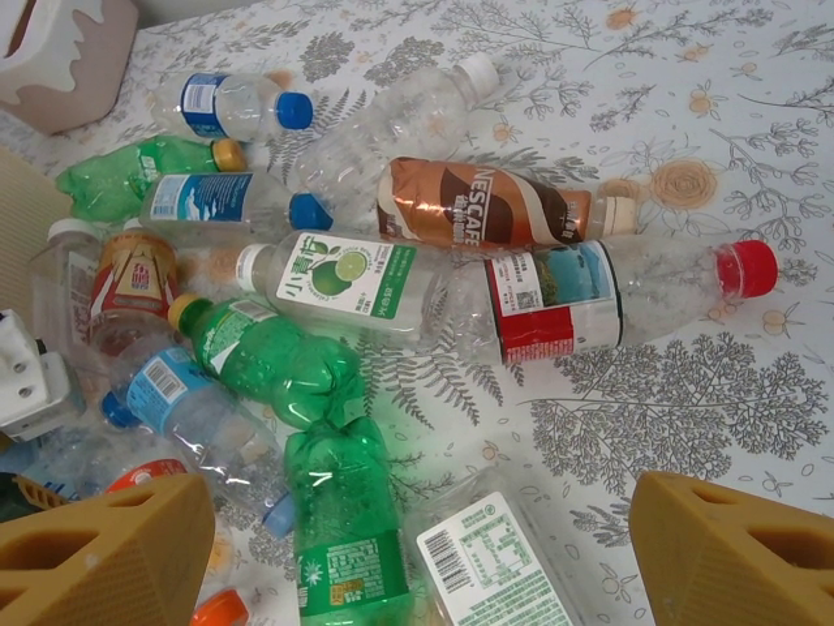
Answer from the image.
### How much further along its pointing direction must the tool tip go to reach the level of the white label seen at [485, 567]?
About 10.4 centimetres.

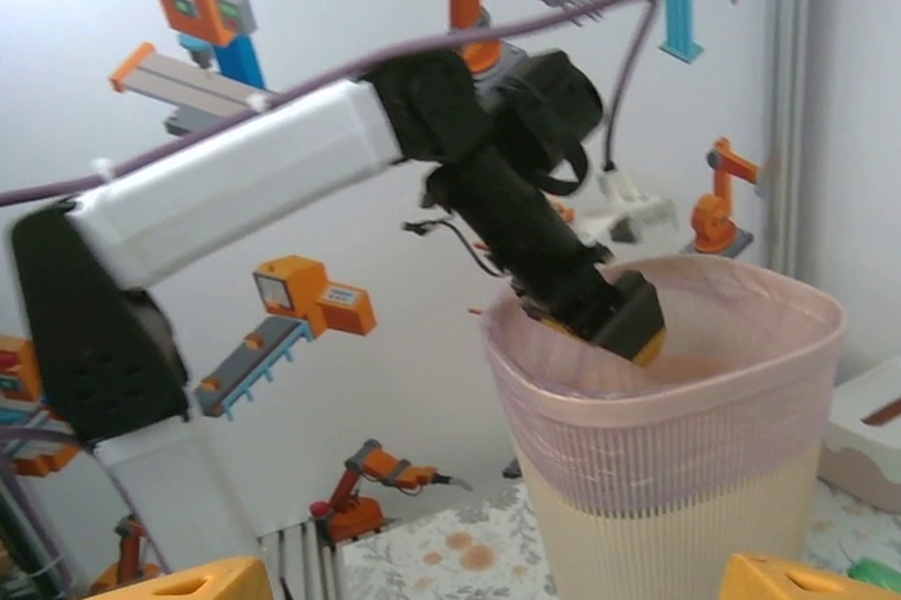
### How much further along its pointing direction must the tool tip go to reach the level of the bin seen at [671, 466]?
About 25.0 centimetres.

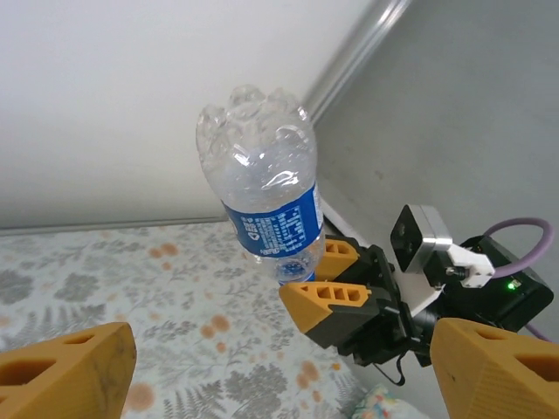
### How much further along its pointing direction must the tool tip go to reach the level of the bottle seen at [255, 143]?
About 8.6 centimetres.

